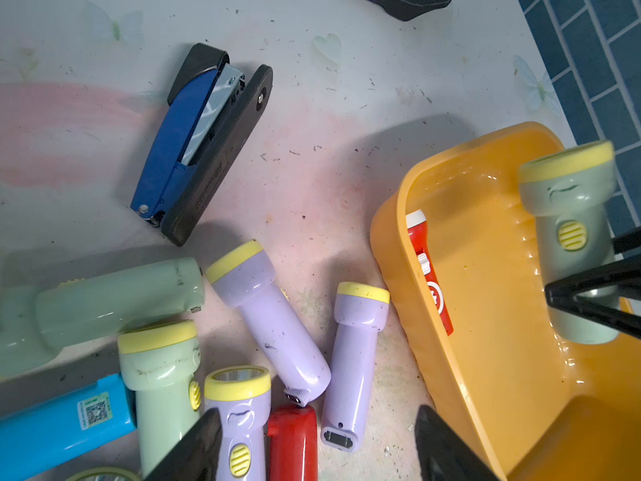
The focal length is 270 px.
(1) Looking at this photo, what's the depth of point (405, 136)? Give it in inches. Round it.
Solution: 13
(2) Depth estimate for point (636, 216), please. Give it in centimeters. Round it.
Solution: 46
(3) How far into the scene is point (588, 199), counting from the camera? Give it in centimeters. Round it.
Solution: 18
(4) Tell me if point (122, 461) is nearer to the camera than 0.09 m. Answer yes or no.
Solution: No.
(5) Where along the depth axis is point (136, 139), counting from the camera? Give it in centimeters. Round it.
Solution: 22
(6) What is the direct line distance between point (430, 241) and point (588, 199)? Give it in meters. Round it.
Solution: 0.14
